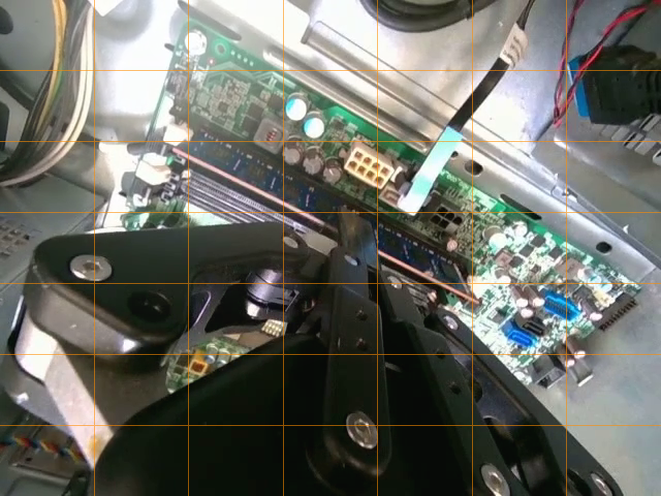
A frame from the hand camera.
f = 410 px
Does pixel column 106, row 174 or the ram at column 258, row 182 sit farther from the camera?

pixel column 106, row 174

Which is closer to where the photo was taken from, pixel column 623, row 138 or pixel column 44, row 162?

pixel column 623, row 138

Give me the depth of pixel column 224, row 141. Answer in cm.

16.4

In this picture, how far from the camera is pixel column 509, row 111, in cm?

17.7

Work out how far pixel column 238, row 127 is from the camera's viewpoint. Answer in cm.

16.7

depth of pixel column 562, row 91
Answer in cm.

16.9

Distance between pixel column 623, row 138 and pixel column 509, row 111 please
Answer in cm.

5.2

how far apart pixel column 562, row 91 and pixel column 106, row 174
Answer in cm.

20.4

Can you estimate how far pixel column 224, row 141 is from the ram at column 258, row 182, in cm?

2.7

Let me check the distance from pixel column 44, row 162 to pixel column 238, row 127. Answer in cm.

8.1

